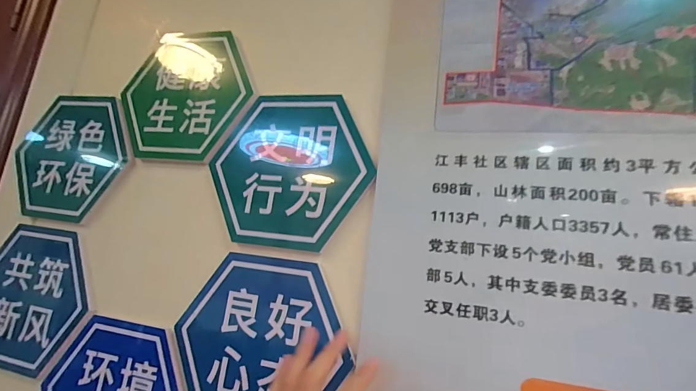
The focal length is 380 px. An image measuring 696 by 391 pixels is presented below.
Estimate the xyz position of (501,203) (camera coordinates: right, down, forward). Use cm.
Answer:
(14.3, 0.8, 35.8)

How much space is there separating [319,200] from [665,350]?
32.1 cm

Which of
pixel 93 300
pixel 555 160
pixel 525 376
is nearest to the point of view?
pixel 525 376

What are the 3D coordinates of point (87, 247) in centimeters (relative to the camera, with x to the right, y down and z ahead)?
(-33.5, 6.8, 46.9)

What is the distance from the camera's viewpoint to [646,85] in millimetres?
354

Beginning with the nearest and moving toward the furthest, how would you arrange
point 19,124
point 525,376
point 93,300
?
point 525,376 → point 93,300 → point 19,124

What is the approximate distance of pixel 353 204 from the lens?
0.395 metres

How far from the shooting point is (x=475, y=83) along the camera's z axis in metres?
0.393

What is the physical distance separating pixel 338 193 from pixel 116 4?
502 mm

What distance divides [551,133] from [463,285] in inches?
6.47

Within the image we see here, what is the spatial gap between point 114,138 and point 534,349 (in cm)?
54.6

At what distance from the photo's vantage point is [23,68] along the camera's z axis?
583 millimetres

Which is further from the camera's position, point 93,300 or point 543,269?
point 93,300

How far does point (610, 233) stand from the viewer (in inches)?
13.10

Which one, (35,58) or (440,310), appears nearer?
(440,310)

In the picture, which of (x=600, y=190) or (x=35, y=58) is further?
(x=35, y=58)

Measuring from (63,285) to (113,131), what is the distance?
8.22 inches

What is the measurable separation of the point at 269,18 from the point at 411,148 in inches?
14.50

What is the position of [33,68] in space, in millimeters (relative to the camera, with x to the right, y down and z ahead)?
(-505, -203, 588)

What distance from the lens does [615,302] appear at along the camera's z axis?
12.54 inches

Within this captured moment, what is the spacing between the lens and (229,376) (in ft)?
1.227

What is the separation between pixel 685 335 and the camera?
30.4 cm

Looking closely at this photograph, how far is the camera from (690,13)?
361 millimetres
